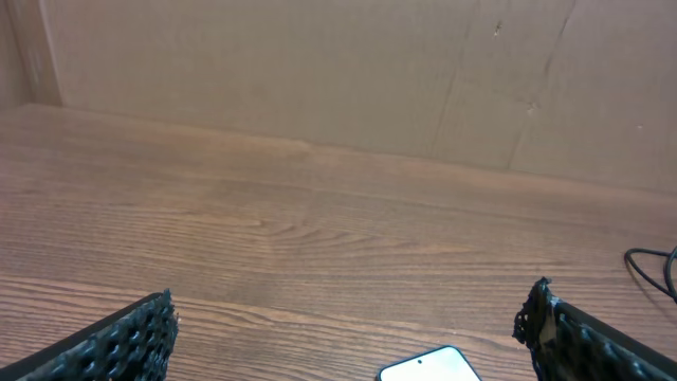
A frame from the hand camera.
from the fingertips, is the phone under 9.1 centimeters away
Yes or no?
no

